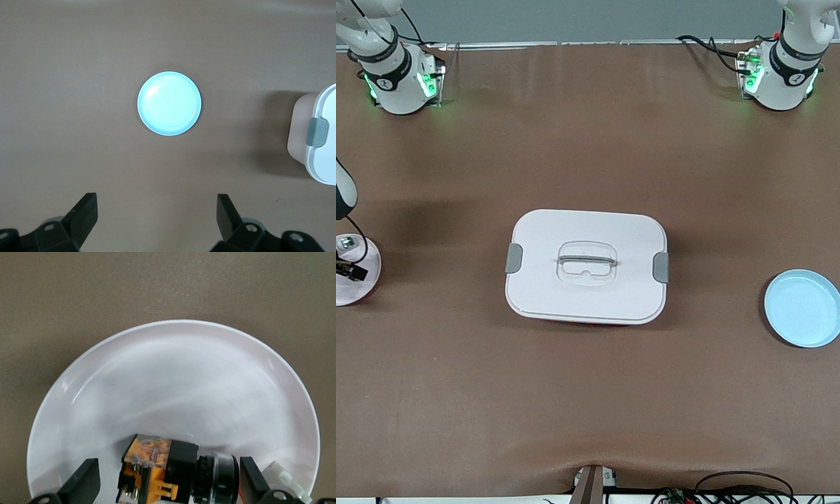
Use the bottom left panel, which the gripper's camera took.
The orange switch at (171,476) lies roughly 33 mm from the fingertips.
